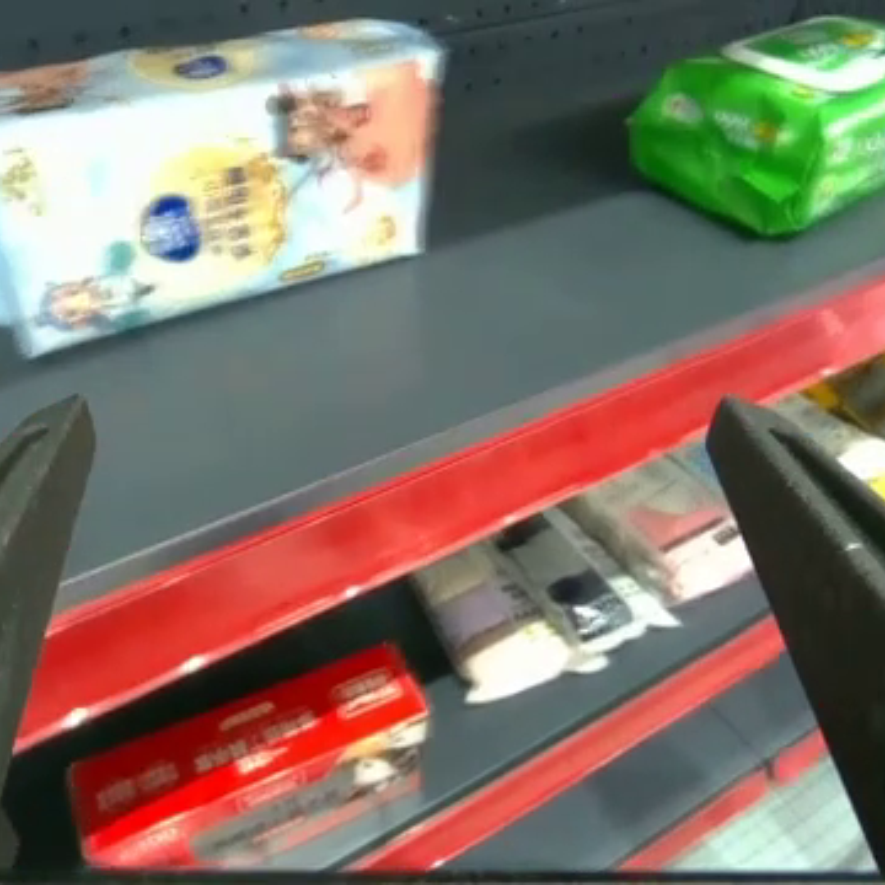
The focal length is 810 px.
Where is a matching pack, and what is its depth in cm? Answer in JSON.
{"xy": [151, 185], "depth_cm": 34.3}
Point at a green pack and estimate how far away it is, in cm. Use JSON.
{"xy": [812, 111], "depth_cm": 41.3}
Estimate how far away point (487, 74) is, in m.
0.605
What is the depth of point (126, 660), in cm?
28.7
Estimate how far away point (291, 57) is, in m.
0.362
